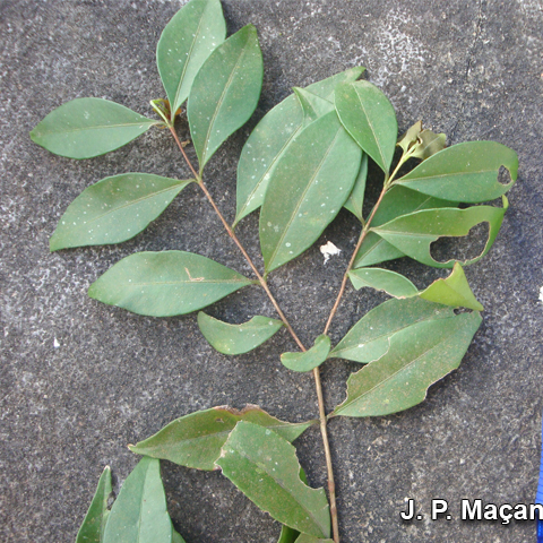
Report the longest visible dimension of the green leaf at (x=208, y=434).
Answer: 5.5 cm.
How far should the jaws open to grab the green leaf at (x=208, y=434)?
Answer: 1.8 cm.
What depth would a depth sensor at the camera report for the green leaf at (x=208, y=434)?
Answer: 21.5 cm.
